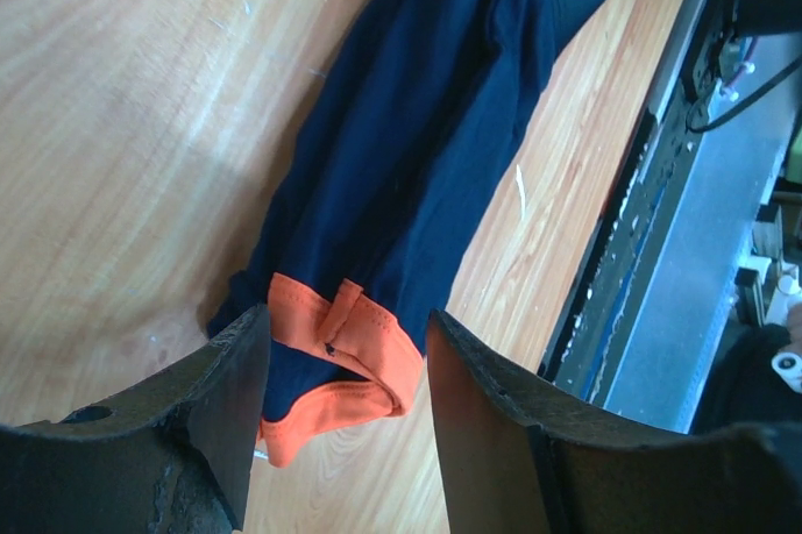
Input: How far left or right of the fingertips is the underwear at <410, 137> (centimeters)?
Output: Right by 2.1 cm
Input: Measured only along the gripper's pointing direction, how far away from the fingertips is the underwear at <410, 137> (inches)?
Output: 2.3 in
